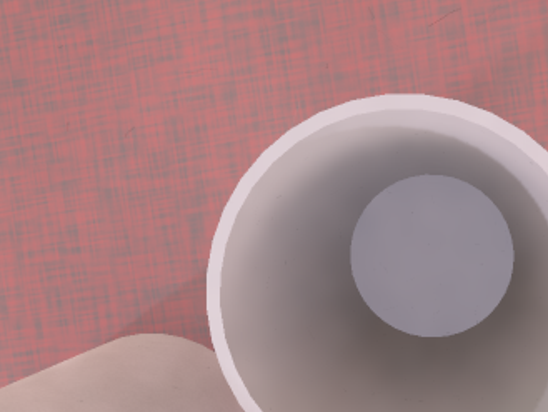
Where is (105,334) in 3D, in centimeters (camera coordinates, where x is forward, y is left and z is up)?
(28.8, 5.8, -4.4)

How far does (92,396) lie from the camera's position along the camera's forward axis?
0.211m

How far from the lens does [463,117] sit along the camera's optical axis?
159 millimetres

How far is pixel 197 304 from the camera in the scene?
279 millimetres

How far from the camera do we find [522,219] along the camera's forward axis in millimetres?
217

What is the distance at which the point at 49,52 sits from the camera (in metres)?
0.290

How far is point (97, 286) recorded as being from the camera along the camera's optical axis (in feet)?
0.946

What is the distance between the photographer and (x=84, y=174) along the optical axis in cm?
28.8

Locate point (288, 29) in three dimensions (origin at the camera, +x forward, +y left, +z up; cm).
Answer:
(26.8, -0.5, 5.8)

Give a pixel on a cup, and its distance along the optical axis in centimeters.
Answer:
(408,296), 25.7 centimeters

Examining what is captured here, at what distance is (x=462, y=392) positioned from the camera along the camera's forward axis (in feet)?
0.670
